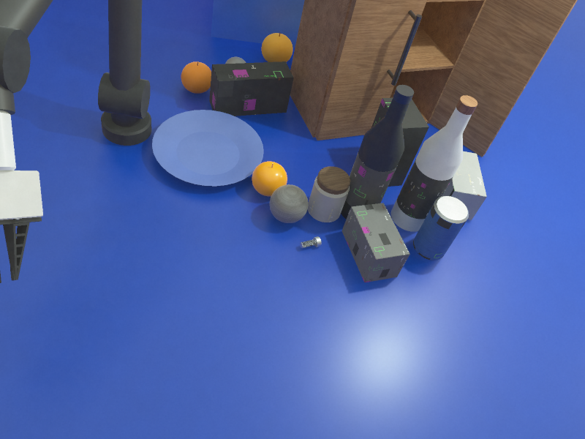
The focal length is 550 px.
**Question:** what is distance of the surface at (x=499, y=127) to the camera
**Answer:** 123.7 cm, roughly.

**Question:** From the camera, how far is the bottle at pixel (x=433, y=169)?
**Answer:** About 98.7 cm.

**Question:** what depth is the box at pixel (x=374, y=242) at
**Answer:** Somewhere near 98.0 cm.

**Question:** From where this photo was taken, how far away is the jar at pixel (x=328, y=194)?
**Answer:** Around 102.7 cm.

**Question:** The surface at (x=399, y=236) or the surface at (x=265, y=4): which one is farther away from the camera?
**Answer:** Farther: the surface at (x=265, y=4)

**Question:** What is the depth value of the surface at (x=145, y=39)?
**Answer:** I'd estimate 137.8 cm.

